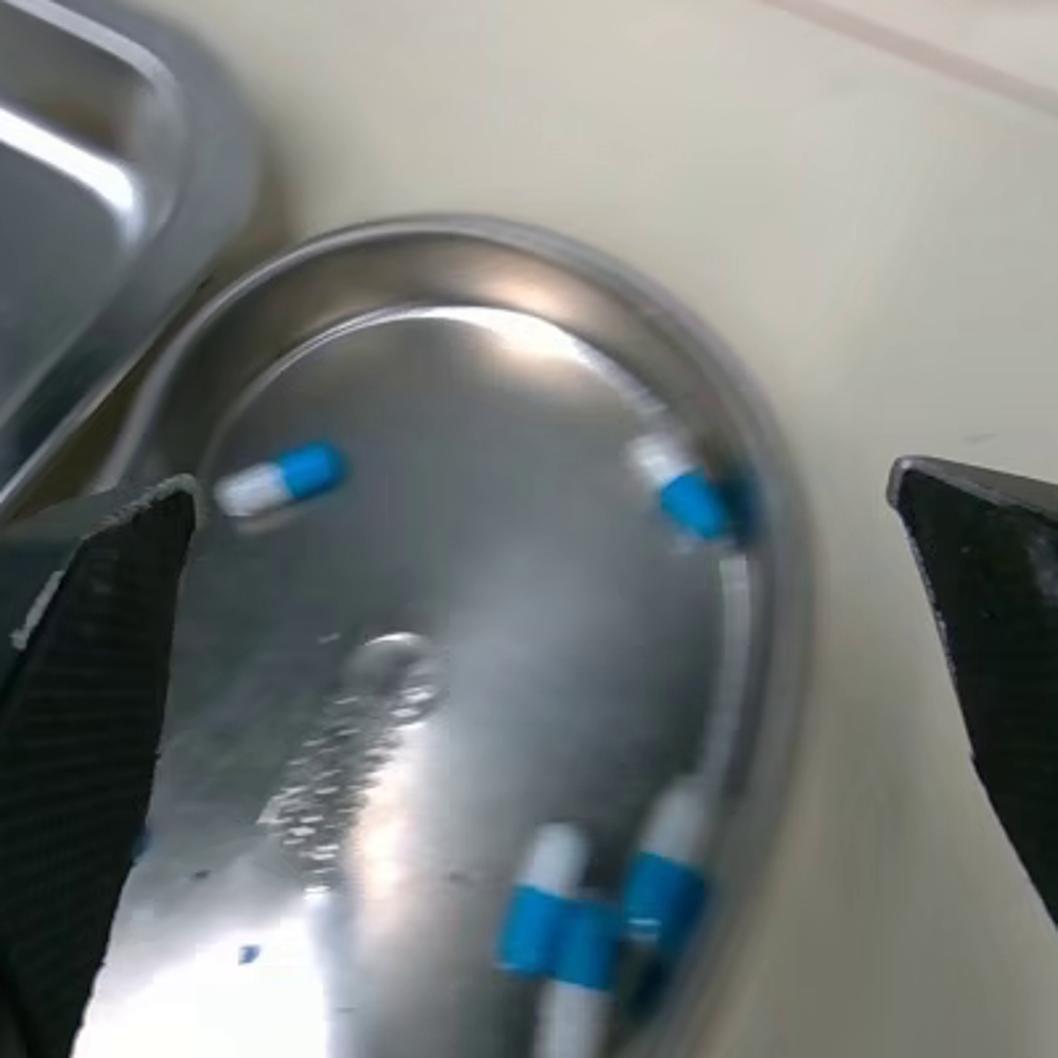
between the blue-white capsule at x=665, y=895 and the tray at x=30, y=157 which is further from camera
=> tray
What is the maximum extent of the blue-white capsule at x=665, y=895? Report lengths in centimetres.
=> 2.2
